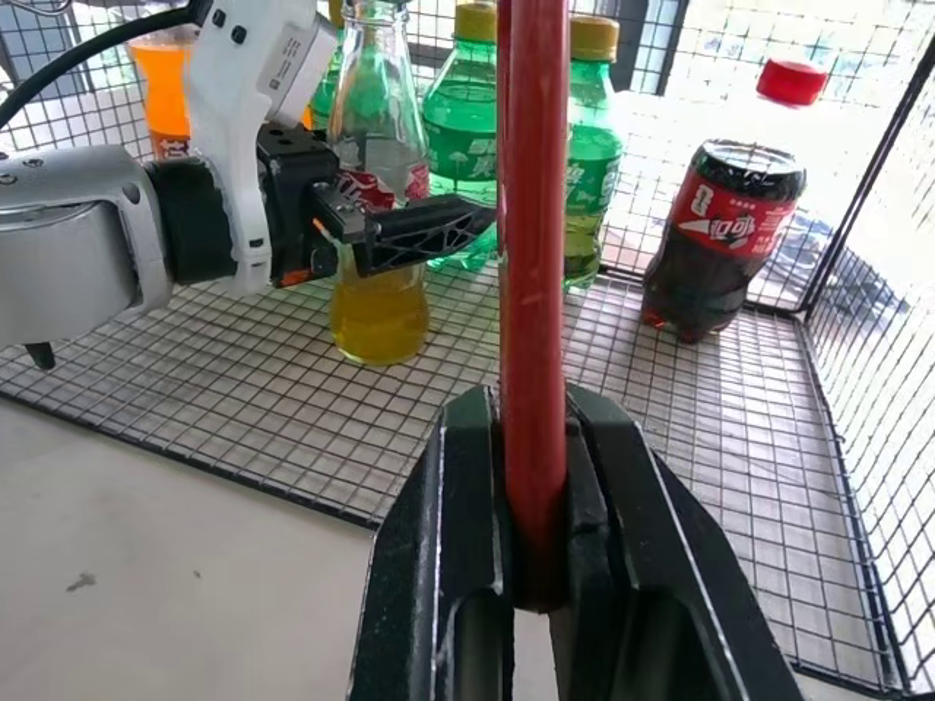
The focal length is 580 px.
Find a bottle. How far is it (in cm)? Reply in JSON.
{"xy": [741, 189], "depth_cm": 29.4}
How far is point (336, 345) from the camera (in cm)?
31.2
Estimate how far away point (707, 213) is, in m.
0.31
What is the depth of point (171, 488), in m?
0.24
